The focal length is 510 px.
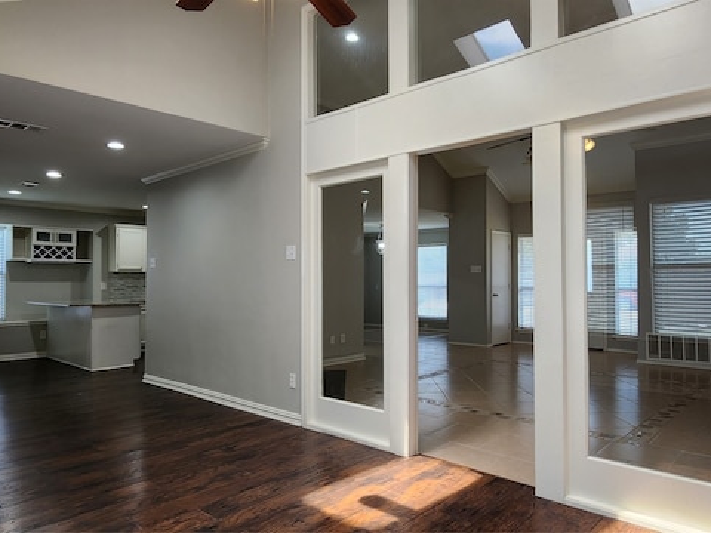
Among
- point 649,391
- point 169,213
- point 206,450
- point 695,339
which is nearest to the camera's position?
point 695,339

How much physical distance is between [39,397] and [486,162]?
6.84 metres

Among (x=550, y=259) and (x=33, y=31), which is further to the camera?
(x=33, y=31)

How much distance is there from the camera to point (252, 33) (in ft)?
14.4

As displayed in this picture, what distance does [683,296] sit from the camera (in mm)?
2554

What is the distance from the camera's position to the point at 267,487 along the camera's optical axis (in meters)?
2.96

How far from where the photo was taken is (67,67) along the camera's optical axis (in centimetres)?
336

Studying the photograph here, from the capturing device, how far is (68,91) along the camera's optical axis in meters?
3.41

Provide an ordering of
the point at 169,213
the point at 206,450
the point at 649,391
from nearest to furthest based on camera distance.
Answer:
the point at 649,391, the point at 206,450, the point at 169,213

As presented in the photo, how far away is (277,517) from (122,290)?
7.86 meters

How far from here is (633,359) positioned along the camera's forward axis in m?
2.89

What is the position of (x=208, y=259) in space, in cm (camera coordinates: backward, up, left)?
(-528, 7, 149)

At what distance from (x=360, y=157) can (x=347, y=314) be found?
4.03 feet

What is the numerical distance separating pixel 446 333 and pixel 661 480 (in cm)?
684

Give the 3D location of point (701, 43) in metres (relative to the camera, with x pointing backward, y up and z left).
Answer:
(-2.19, 1.01, -1.56)

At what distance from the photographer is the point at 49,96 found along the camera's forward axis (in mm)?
3505

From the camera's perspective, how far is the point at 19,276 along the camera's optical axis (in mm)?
8560

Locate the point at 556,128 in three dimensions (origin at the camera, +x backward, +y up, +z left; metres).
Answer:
(-2.67, 0.75, -1.08)

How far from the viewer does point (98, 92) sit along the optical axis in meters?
3.50

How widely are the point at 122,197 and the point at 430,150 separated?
606 cm

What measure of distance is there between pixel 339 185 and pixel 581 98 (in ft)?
6.36

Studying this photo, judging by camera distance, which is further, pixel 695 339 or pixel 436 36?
pixel 436 36

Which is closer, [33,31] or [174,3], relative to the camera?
[33,31]
